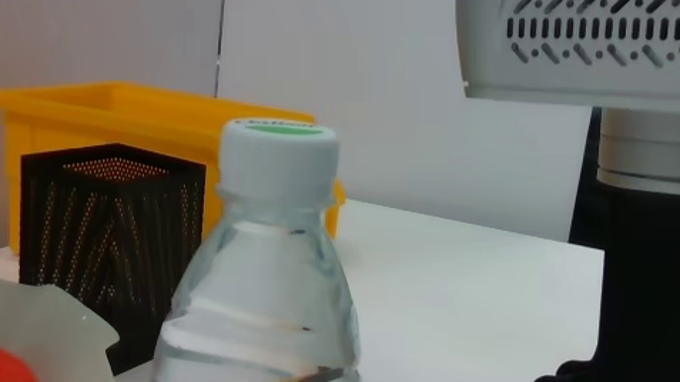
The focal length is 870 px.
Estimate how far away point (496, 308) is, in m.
0.640
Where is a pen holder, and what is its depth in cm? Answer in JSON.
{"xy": [111, 244], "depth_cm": 44.7}
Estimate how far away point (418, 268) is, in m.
0.712
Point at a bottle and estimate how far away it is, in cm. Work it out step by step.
Position in the image: (254, 381)
Edge pixels: (163, 325), (357, 334)
Span in pixels = √((357 − 163)² + (334 − 325)²) = 194 px
Actual span ≈ 5.2 cm
Distance from the camera = focal length × actual span / span in pixels = 870 × 5.2 / 194 = 23.3 cm
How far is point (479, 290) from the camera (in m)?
0.677
